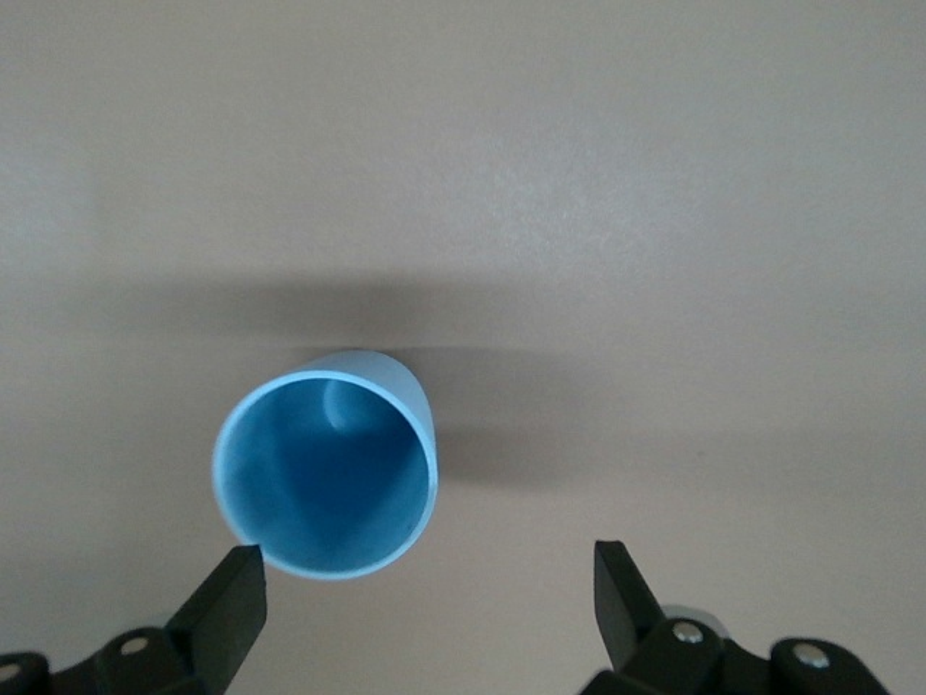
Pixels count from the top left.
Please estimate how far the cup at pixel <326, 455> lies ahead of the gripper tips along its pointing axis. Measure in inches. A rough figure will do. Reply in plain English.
Moving straight along its axis, the tool tip reaches the level of the cup at pixel <326, 455> after 5 inches.
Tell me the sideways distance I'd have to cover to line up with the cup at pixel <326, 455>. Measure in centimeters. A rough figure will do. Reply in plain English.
The horizontal offset in the image from the tool tip to the cup at pixel <326, 455> is 6 centimeters to the left.
